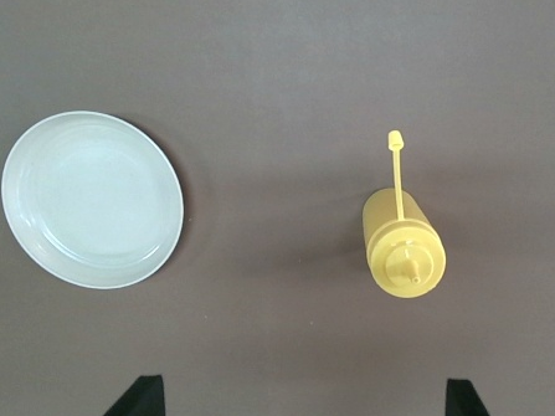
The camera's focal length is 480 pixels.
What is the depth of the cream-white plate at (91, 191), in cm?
50.8
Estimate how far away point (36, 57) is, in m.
0.507
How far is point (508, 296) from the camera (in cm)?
56.9
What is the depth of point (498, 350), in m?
0.586
